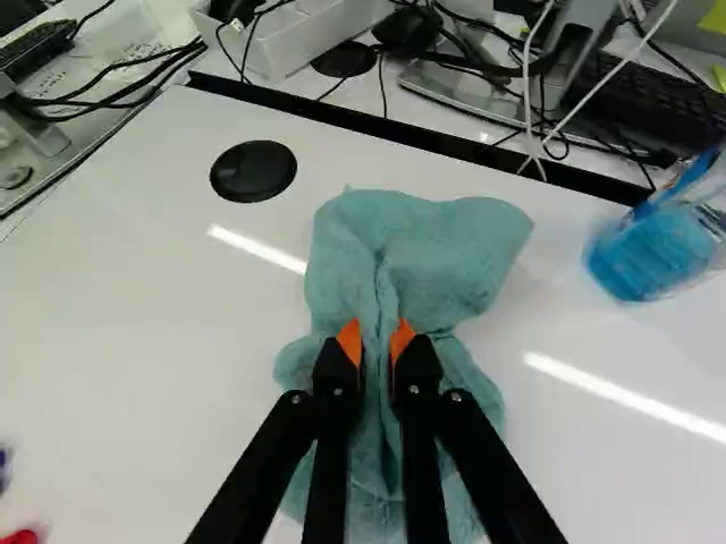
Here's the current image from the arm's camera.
Of point (x=461, y=391) and point (x=621, y=519), which lies nearer to the camera?
1) point (x=461, y=391)
2) point (x=621, y=519)
1
Of point (x=275, y=450) and point (x=529, y=385), which lies nearer to the camera?
1) point (x=275, y=450)
2) point (x=529, y=385)
1
Of point (x=256, y=102) and point (x=585, y=424), which lies nearer to the camera?
1) point (x=256, y=102)
2) point (x=585, y=424)
2
From the camera, how far is point (x=178, y=171)?
1) 13.2 centimeters
2) 28.6 centimeters
2
Can you estimate how far point (x=585, y=424) is from point (x=256, y=102)?
1) 29.5 centimeters
2) 77.4 centimeters
3) 47.8 centimeters
4) 125.3 centimeters
3
